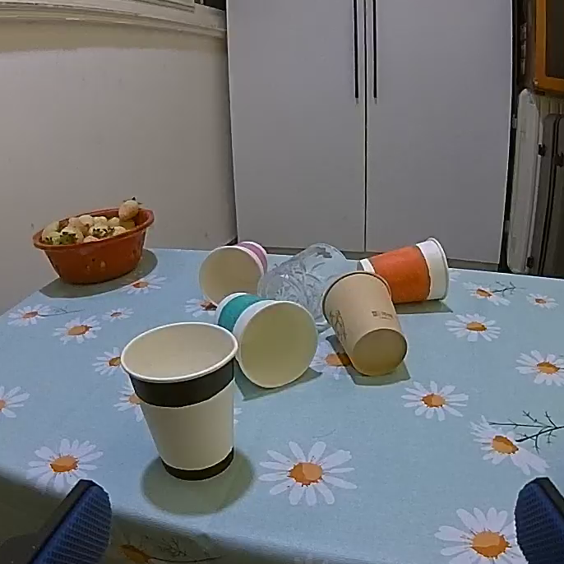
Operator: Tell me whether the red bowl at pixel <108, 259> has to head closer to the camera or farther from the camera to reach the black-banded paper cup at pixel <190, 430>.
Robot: Closer.
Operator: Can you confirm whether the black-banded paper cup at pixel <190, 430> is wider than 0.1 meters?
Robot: Nope.
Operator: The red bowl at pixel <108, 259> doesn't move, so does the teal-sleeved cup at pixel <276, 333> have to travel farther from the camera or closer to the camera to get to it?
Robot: Farther.
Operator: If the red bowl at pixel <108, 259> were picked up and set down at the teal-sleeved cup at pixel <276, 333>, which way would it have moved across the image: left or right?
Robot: Right.
